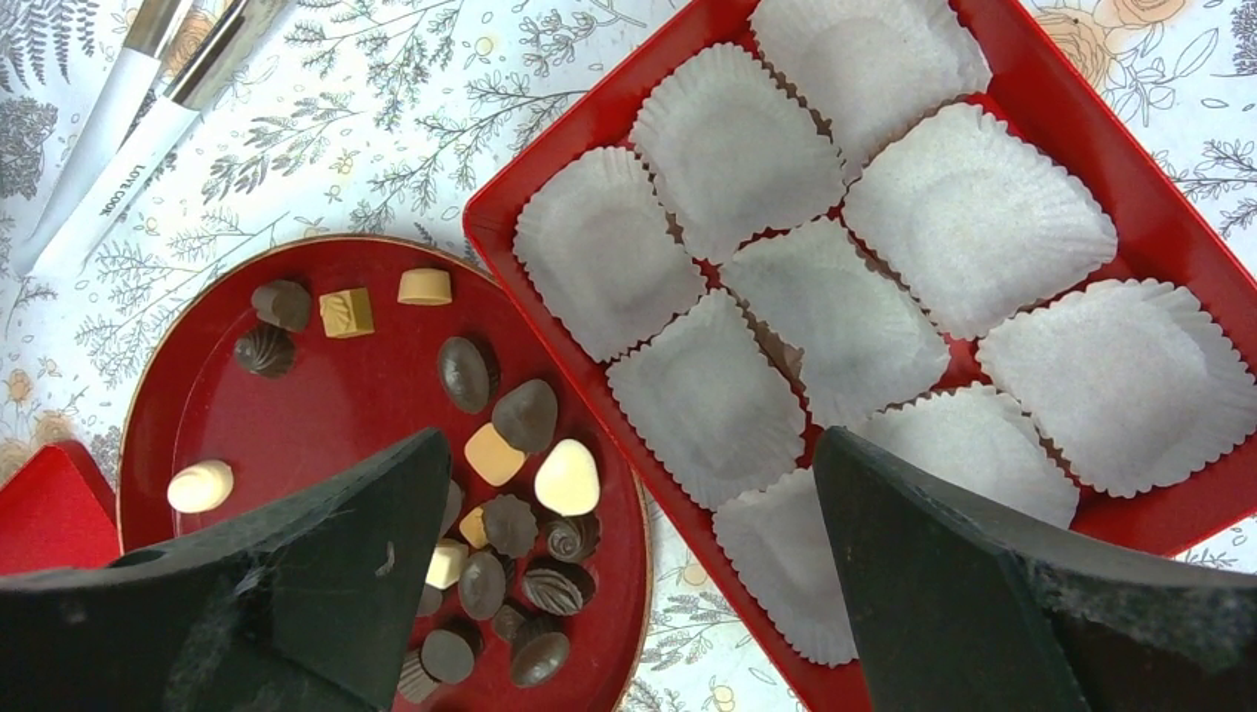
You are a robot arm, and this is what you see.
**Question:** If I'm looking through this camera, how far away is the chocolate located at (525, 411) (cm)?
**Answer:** ~29.5 cm

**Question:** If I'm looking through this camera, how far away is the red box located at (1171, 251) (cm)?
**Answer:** ~22.2 cm

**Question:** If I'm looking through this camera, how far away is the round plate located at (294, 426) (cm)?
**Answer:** ~34.9 cm

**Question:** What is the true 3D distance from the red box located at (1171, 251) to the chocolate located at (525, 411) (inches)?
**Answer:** ~10.1 in

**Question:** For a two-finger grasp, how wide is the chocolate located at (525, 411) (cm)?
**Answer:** ~3.1 cm

